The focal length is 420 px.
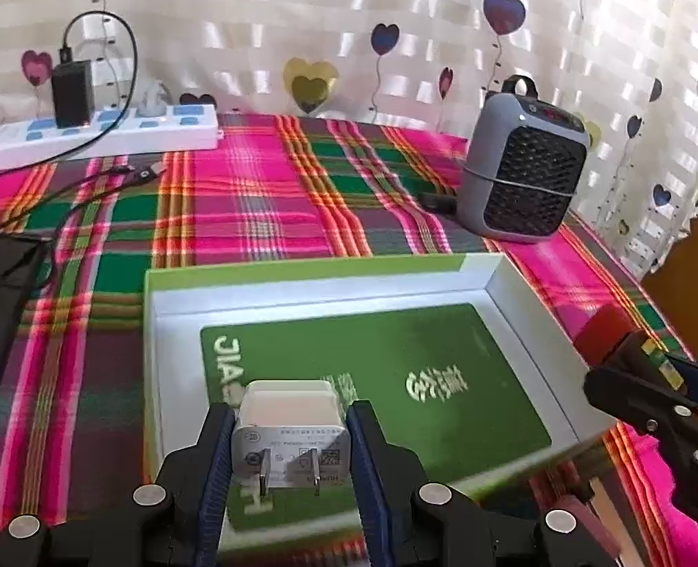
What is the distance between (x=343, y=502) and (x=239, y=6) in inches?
18.70

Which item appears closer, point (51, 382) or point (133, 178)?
point (51, 382)

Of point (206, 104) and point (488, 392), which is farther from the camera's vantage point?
point (206, 104)

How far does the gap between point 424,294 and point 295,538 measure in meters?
0.19

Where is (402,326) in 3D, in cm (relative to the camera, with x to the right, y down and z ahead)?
(3.3, 2.6, 26.2)

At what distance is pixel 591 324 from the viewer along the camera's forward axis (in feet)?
0.53

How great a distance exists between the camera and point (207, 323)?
228mm

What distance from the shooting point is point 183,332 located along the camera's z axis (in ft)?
0.72

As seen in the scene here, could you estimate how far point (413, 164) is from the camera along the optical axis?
47.0 centimetres

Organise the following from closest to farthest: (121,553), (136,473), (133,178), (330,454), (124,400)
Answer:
(121,553) < (330,454) < (136,473) < (124,400) < (133,178)

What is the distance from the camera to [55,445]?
152mm

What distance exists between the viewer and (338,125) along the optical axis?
507mm

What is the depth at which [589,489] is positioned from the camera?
0.19 meters

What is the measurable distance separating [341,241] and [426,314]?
0.09 m

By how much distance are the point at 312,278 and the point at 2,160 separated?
0.34 metres

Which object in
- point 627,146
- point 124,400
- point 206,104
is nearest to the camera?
point 124,400

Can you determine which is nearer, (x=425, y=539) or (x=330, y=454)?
(x=425, y=539)

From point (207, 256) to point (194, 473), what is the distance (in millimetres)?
212

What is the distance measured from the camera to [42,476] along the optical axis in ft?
0.46

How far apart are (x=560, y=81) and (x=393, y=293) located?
480mm

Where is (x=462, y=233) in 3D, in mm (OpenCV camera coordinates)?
(101, -45, 363)

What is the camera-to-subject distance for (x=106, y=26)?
0.35m

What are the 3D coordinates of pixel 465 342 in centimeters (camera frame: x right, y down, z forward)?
(7.6, 3.7, 26.5)
